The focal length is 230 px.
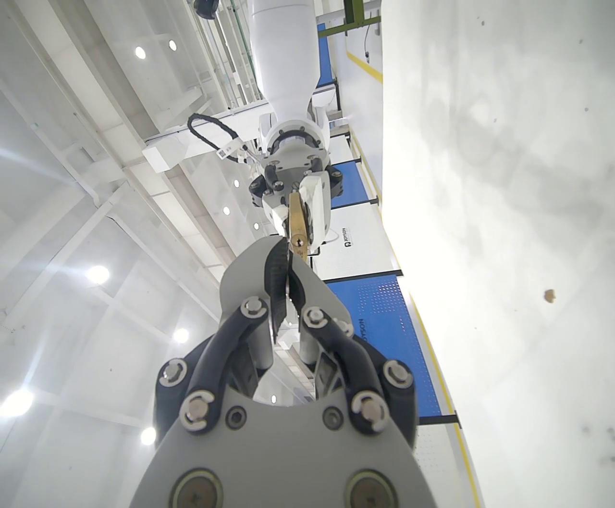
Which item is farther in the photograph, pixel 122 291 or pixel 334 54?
pixel 334 54

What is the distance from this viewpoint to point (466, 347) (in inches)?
13.59

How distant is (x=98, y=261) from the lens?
2.599m

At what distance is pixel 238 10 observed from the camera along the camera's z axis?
164.08 inches

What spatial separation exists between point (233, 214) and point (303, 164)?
515.0 centimetres

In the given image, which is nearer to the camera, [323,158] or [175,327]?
[323,158]

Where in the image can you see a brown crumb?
(548, 296)

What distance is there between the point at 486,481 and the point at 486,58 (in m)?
0.555

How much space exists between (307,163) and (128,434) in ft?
12.478

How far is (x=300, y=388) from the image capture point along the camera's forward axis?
573.6cm

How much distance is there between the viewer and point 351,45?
10.942ft

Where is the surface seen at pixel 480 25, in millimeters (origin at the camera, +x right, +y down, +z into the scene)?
(188, -228, 198)

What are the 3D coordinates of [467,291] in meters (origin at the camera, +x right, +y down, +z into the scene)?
(0.258, 0.051, 0.325)

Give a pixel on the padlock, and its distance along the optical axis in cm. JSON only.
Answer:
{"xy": [297, 226], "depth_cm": 15.8}

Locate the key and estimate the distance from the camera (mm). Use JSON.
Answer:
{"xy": [288, 285], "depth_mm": 123}

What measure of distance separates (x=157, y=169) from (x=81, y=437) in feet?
11.266

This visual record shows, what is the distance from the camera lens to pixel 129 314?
2.849 m

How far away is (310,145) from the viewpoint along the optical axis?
0.264 m

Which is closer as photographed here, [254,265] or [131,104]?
[254,265]

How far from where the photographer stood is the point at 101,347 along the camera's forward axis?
8.111ft
